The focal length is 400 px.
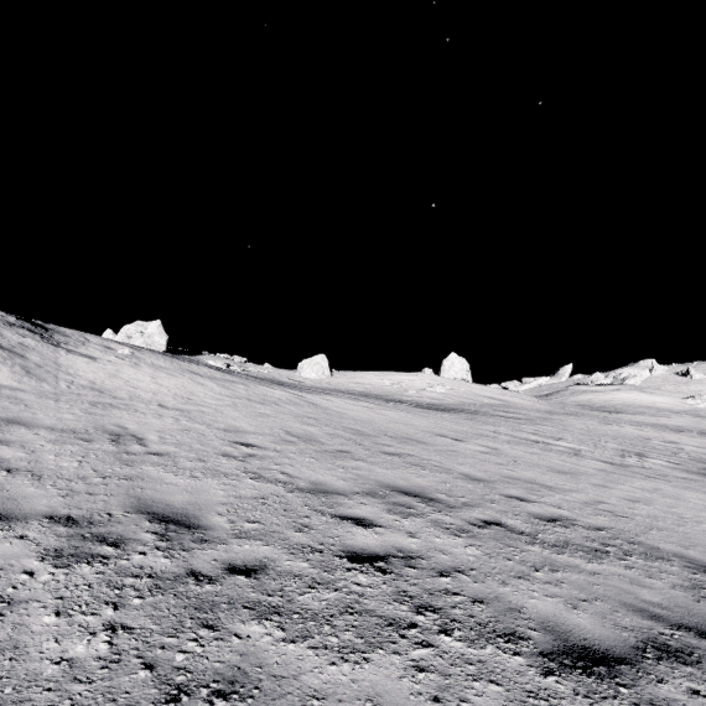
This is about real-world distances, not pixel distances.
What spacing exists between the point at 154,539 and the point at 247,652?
193cm

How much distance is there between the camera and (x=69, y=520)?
423cm

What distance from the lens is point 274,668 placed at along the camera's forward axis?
2588mm

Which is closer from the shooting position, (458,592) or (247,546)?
(458,592)

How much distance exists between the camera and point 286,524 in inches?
195

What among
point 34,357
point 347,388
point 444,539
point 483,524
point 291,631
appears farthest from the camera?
point 347,388

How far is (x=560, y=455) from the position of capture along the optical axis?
14.3m

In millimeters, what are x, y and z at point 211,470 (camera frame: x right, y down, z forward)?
(-2387, 2021, 6690)

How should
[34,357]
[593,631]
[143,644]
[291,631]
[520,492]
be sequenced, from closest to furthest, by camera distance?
[143,644]
[291,631]
[593,631]
[520,492]
[34,357]

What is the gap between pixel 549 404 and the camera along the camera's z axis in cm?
3894

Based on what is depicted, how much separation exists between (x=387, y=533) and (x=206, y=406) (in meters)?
8.58

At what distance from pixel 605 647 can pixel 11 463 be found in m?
7.36

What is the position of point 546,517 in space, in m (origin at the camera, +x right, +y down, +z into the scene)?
(3.51, 3.00, 6.91)

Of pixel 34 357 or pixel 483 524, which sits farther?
pixel 34 357

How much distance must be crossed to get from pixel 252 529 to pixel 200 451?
3.50 metres

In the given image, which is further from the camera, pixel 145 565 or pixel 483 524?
pixel 483 524

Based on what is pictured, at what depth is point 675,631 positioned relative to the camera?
3.67 metres

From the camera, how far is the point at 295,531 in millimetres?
4776

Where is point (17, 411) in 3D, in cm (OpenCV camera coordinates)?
(-669, 123, 808)

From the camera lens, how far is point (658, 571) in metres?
5.14

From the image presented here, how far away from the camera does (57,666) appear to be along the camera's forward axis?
2393mm

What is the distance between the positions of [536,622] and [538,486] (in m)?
6.31

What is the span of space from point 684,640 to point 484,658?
2202 mm
